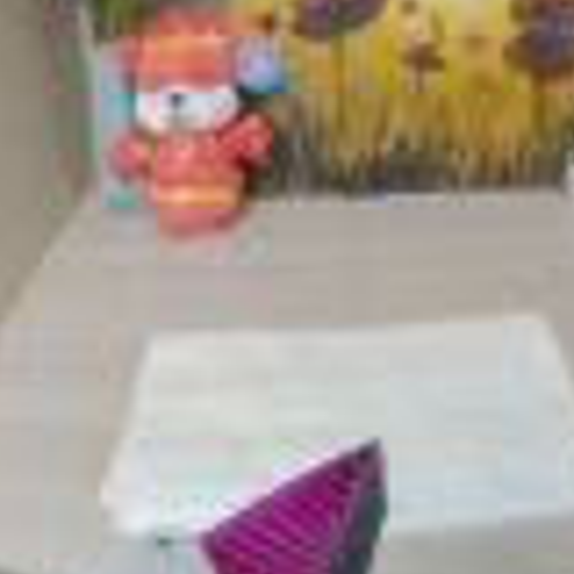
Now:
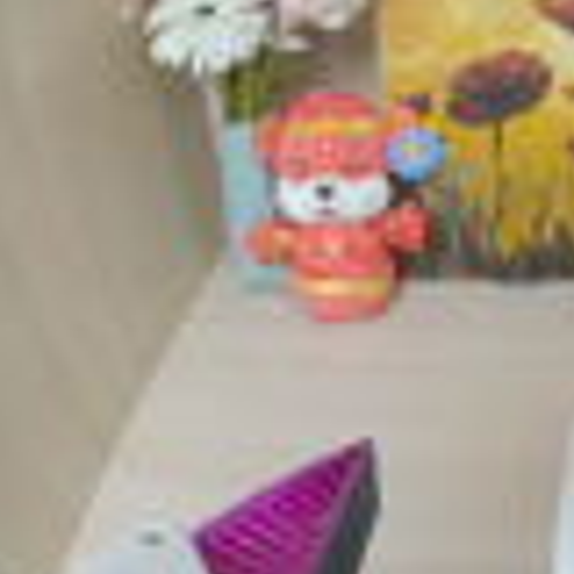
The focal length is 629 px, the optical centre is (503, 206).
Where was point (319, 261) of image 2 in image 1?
[171, 171]
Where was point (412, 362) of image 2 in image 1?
[257, 262]
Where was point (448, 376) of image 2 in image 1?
[289, 273]
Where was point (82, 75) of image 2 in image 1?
out of view
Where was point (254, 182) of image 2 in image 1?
[116, 99]
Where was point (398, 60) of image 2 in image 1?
out of view
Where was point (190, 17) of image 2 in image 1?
out of view
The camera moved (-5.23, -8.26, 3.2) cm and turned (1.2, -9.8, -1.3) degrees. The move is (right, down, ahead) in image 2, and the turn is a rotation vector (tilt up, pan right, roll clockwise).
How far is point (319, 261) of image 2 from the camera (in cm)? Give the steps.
Match in image 1: (171, 171)
Lens distortion: too large to triangulate
Depth by eye ≈ 58.0 cm
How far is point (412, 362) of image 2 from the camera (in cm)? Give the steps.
Match in image 1: (257, 262)
Lens distortion: too large to triangulate
Depth by eye ≈ 57.0 cm
